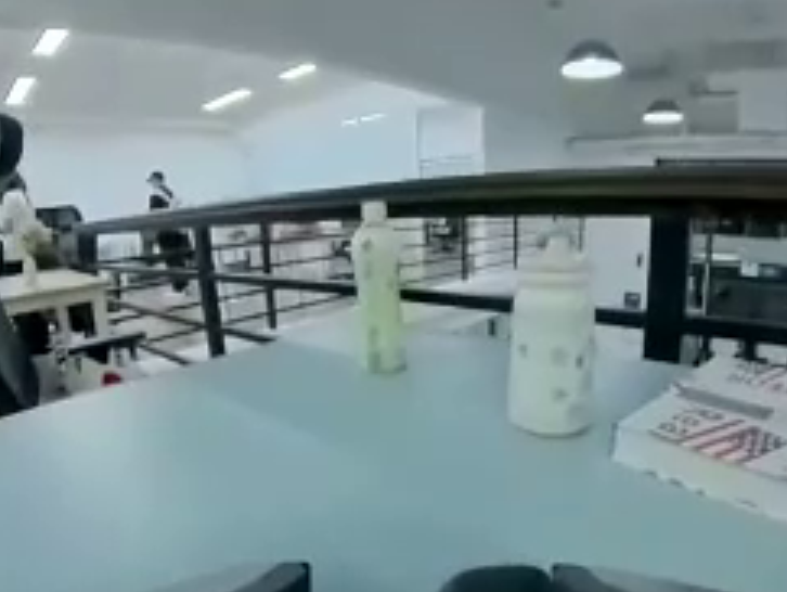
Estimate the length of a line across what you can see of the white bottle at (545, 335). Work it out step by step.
True size ≈ 7.6 cm
Edges: (508, 335), (593, 335)
Size in pixels = 593 - 508 = 85 px
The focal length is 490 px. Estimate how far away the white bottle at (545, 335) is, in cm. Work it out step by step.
Distance = focal length * true size / size in pixels = 490 * 7.6 / 85 = 43.8 cm
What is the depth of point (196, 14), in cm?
288.4
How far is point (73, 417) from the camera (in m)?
0.512
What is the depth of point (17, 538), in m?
0.291
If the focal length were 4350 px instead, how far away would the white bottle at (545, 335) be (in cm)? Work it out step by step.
Distance = focal length * true size / size in pixels = 4350 * 7.6 / 85 = 388.9 cm
